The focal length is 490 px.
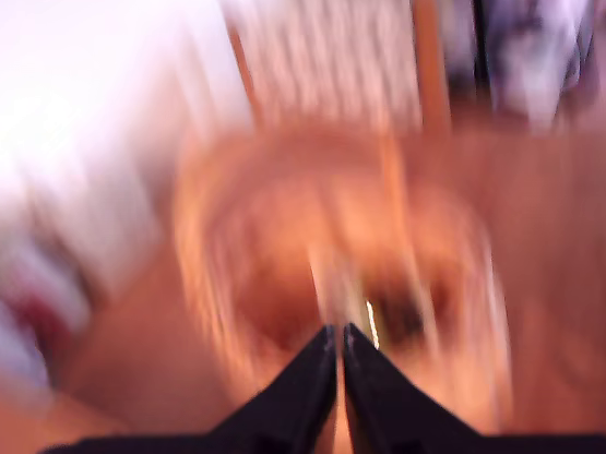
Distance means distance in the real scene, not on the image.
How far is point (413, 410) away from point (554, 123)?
55.5 cm

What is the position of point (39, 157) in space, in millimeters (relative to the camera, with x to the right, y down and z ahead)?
(-307, -81, 593)

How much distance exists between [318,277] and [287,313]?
43 mm

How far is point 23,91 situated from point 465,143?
0.52m

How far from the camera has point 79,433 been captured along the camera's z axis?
0.39m

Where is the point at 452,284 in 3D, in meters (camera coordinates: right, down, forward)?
(0.108, 0.041, 0.353)

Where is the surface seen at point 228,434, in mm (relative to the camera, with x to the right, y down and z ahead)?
(-12, 32, 78)

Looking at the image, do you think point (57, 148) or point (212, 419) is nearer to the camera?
point (212, 419)

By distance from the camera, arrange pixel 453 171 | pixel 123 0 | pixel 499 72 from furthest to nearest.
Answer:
1. pixel 499 72
2. pixel 123 0
3. pixel 453 171

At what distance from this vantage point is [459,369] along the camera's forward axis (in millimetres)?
267

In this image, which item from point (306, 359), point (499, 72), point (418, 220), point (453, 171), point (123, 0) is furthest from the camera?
point (499, 72)

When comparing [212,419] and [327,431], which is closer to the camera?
[327,431]

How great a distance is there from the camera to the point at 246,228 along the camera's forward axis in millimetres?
389

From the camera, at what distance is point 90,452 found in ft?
0.19

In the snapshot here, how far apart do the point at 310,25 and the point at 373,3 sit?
0.10 m

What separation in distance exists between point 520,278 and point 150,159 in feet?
1.80

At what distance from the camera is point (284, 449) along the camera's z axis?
0.07 m

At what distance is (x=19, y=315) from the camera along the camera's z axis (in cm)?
53.7

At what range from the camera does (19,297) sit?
0.53 m

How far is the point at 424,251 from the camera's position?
1.232ft

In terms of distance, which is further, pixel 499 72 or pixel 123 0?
pixel 499 72

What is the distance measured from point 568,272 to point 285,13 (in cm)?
52.2

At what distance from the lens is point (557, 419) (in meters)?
0.34
